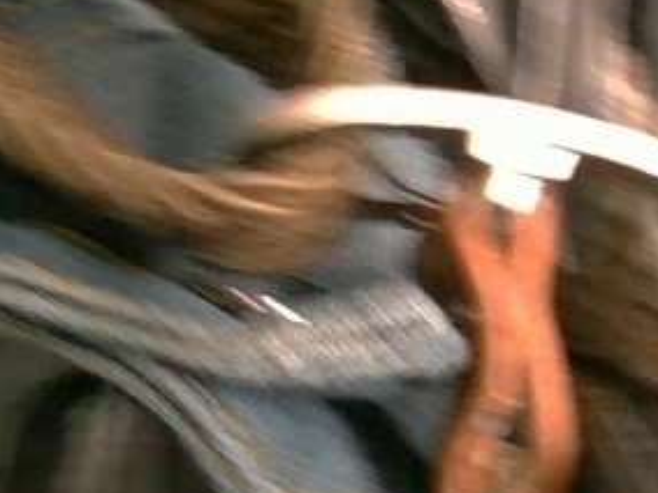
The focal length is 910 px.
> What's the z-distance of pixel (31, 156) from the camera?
Approx. 7.0 cm
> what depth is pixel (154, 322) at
Approx. 6.7 cm
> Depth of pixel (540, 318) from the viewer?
Approx. 7.0 cm
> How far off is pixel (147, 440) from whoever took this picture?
Approx. 6.6 cm
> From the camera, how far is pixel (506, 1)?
Approx. 6.8 cm
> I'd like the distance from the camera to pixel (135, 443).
Approx. 6.5 cm
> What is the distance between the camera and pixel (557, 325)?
Approx. 7.4 cm
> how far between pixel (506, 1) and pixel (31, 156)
Approx. 3.7 cm
